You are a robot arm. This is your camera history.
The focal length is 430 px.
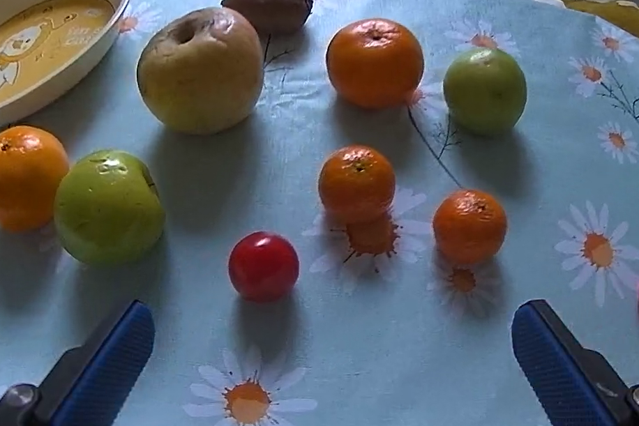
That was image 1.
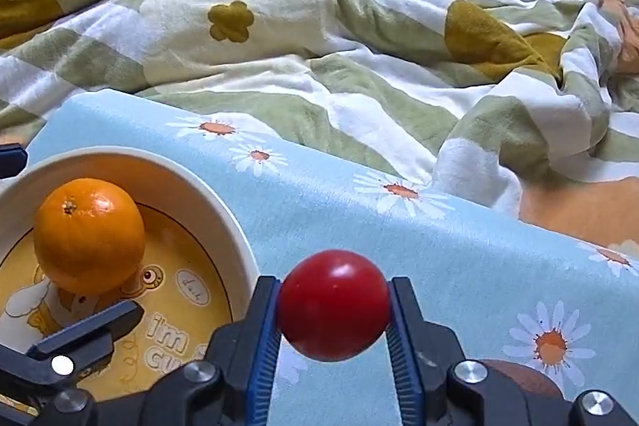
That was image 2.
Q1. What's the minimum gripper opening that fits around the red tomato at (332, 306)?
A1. 3.0 centimetres

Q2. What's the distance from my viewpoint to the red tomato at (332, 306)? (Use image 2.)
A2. 10.3 centimetres

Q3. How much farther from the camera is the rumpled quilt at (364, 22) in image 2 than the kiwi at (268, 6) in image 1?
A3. 28.7 centimetres

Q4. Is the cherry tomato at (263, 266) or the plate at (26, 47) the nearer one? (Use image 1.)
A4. The cherry tomato

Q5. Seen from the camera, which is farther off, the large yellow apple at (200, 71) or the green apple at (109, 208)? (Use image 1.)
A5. The large yellow apple

